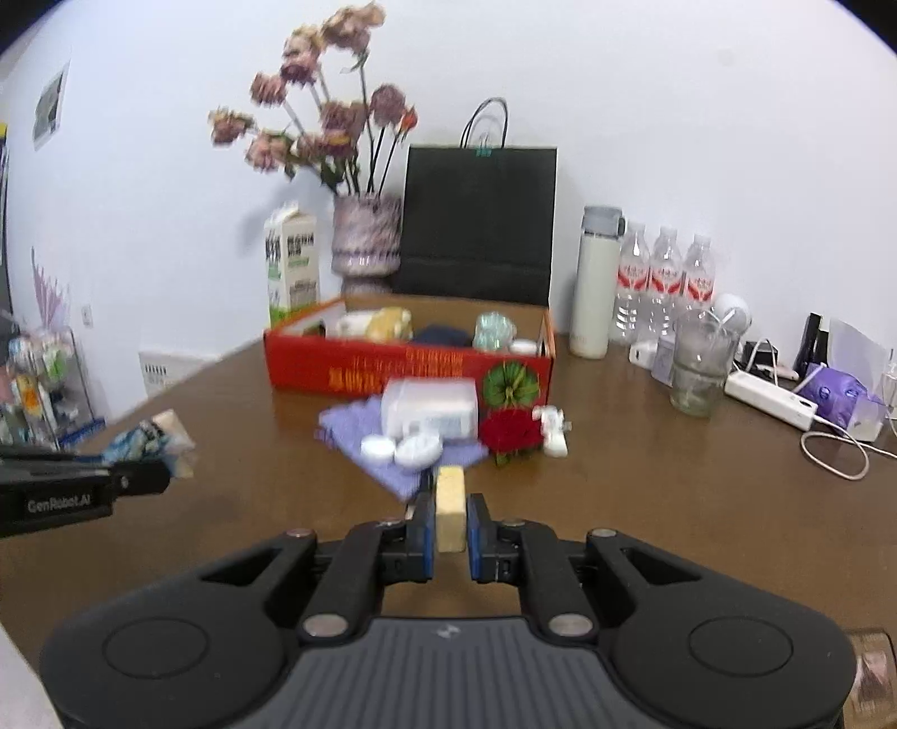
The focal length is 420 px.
(1) Which of the white plastic pack or the white flask could the wrist camera touch with a longer straight move?
Solution: the white flask
(2) Reading this photo left to right like a line of text, which comes first, the white flask or the white plastic pack?
Solution: the white plastic pack
(3) If the white plastic pack were put where the white flask is and the white flask where the white plastic pack is, would the white flask be moving toward the camera?
Solution: yes
(4) If this image were projected onto a thin screen and watched from in front of the screen, would the white plastic pack appear to the left or right of the white flask?
Solution: left
